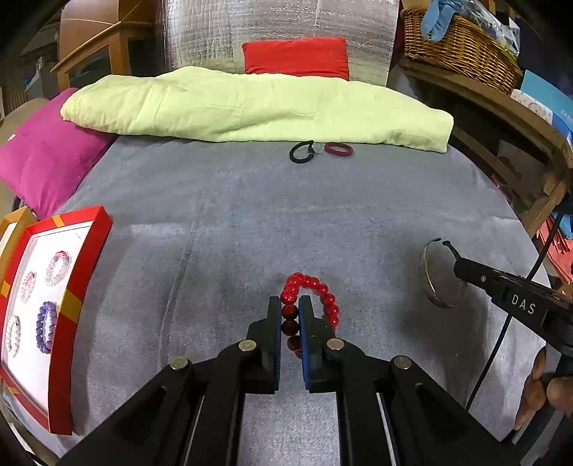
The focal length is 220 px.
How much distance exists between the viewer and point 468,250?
0.215 meters

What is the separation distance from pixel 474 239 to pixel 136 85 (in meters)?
0.641

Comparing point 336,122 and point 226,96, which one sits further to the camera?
point 336,122

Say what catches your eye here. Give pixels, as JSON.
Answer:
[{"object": "red-framed jewelry tray", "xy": [82, 272]}, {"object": "red bead bracelet", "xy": [315, 286]}, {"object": "dark red ring bangle", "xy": [338, 150]}, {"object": "red cushion", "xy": [295, 55]}, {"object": "black hair tie", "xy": [303, 152]}, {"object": "magenta pillow", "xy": [47, 161]}]

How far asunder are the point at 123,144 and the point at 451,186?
67.7cm

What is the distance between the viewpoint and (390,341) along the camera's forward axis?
0.149m

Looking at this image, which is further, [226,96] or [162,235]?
[226,96]

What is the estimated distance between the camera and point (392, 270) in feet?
0.631

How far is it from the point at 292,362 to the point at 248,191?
200 mm

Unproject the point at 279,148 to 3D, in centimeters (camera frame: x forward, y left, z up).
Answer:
(34.1, 1.1, 16.1)

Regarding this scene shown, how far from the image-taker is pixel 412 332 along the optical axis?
15.2cm

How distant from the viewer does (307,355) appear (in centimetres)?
7.2

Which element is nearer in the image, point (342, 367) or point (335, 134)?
point (342, 367)

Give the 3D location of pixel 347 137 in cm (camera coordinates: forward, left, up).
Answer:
(36.7, -11.6, 20.3)

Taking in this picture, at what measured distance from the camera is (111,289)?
16.8cm

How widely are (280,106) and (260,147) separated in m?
0.090

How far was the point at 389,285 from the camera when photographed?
182mm

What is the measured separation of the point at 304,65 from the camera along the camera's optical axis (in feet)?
2.045
